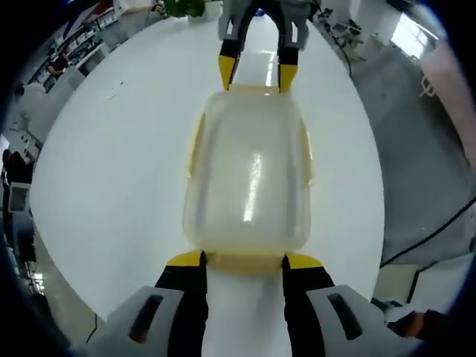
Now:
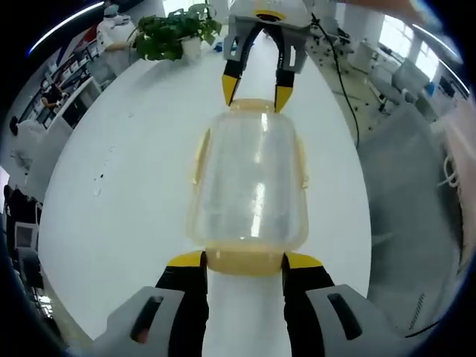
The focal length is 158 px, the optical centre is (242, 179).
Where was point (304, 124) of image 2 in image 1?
[305, 55]
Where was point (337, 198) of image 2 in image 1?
[334, 93]
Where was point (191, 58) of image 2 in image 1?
[211, 16]
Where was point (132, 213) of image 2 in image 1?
[151, 93]
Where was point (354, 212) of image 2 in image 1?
[351, 106]
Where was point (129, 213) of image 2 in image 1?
[148, 94]
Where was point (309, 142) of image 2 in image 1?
[308, 62]
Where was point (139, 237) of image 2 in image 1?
[153, 106]
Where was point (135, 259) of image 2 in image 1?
[143, 124]
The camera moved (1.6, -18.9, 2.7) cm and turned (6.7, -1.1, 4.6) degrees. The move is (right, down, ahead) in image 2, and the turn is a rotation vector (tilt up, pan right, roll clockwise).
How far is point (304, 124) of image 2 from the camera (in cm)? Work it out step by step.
In image 1: (305, 55)
Lens distortion: too large to triangulate
Estimated depth ≈ 30.4 cm
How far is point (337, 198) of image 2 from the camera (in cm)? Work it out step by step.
In image 1: (334, 93)
Lens distortion: too large to triangulate
Estimated depth ≈ 23.0 cm
